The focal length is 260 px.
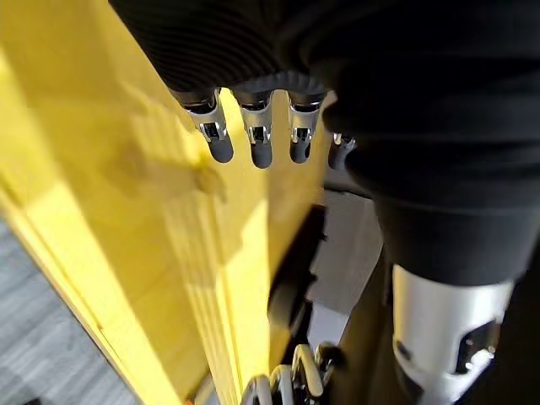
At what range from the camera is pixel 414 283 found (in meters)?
0.07

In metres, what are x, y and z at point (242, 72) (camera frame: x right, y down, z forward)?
(-0.010, -0.044, 0.080)

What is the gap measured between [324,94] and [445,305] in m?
0.10

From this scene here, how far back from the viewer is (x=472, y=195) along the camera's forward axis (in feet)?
0.16

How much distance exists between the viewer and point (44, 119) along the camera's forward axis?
0.18 m

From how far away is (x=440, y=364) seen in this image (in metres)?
0.07

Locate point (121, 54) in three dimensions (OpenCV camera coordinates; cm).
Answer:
(-11.6, -12.3, 20.0)

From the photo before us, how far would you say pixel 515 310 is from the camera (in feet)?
0.48

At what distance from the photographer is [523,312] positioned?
144 mm

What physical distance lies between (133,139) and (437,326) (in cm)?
24.5

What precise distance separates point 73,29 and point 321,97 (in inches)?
6.86

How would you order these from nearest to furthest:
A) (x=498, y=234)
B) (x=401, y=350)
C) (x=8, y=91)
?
(x=498, y=234) < (x=401, y=350) < (x=8, y=91)

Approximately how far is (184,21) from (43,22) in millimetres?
167

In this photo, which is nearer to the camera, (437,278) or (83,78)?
(437,278)

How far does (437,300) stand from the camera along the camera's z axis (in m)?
0.07

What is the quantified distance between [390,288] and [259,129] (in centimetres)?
11.9

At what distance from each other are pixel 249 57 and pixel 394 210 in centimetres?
5.6

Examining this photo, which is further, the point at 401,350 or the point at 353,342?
the point at 353,342

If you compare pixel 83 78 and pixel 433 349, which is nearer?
pixel 433 349

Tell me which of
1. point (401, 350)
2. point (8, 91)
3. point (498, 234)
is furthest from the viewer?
point (8, 91)

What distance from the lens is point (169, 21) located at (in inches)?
2.65

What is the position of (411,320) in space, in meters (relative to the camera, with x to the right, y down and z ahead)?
(0.037, 0.028, 0.072)

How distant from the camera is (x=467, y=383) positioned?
0.255ft
